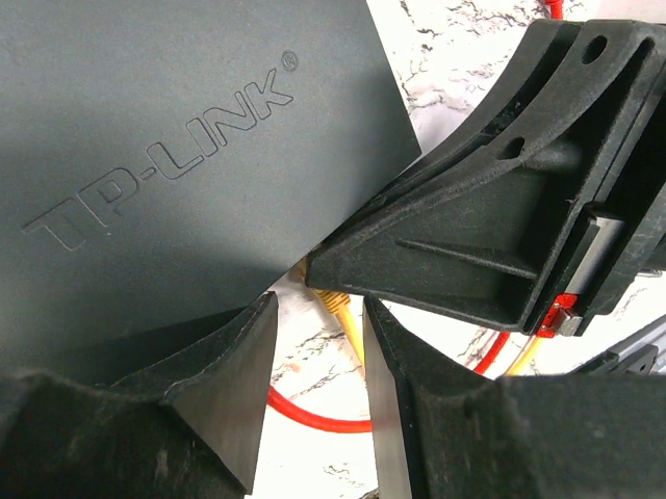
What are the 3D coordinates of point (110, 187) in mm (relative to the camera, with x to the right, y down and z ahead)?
(-55, -16, 98)

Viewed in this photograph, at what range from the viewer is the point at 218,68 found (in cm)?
10.9

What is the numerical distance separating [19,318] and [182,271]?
38 millimetres

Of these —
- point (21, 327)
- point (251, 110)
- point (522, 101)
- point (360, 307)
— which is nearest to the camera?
point (21, 327)

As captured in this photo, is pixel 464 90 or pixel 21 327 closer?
pixel 21 327

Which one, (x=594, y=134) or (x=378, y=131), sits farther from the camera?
(x=378, y=131)

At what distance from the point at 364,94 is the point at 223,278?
0.08 meters

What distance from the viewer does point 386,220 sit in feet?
0.45

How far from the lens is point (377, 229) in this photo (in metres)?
0.14

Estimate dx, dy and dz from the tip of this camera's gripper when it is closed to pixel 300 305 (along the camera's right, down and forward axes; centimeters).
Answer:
(-0.8, 0.2, 2.1)

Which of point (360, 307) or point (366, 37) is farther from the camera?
point (360, 307)

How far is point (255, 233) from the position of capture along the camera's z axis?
0.12 meters

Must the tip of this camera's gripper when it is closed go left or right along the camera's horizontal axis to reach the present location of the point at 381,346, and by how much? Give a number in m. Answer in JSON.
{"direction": "right", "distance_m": 0.017}

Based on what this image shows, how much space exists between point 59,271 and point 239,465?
0.204 feet

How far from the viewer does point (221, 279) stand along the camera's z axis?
12.1 centimetres

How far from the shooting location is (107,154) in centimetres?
9.7

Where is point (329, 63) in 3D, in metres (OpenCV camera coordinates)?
(-0.002, -0.060, 0.128)

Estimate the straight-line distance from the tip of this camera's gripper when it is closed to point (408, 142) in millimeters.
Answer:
70

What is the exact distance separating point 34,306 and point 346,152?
0.10 metres

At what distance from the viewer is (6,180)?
8.7 cm

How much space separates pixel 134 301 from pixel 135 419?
67mm

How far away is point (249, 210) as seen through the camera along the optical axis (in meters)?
0.12

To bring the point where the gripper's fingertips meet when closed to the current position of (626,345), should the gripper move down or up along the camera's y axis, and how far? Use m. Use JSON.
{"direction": "down", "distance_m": 0.076}

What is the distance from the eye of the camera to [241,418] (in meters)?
0.10

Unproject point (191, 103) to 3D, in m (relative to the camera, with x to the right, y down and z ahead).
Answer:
(-0.038, -0.040, 0.106)

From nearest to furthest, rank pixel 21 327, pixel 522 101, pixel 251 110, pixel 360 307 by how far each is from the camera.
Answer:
1. pixel 21 327
2. pixel 251 110
3. pixel 522 101
4. pixel 360 307

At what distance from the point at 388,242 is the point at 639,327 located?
43.2 centimetres
